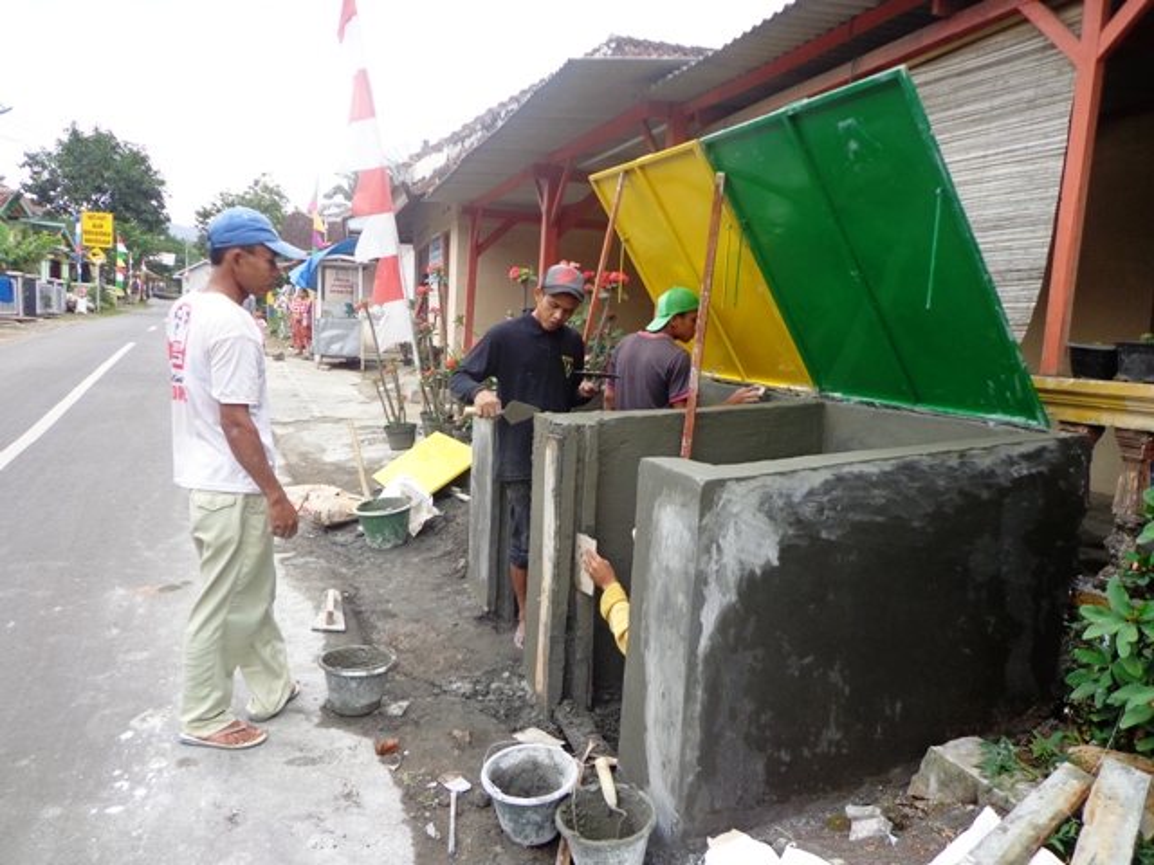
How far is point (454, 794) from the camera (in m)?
2.93
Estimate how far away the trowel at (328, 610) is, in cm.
439.8
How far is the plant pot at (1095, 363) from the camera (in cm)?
315.2
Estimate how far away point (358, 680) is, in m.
3.38
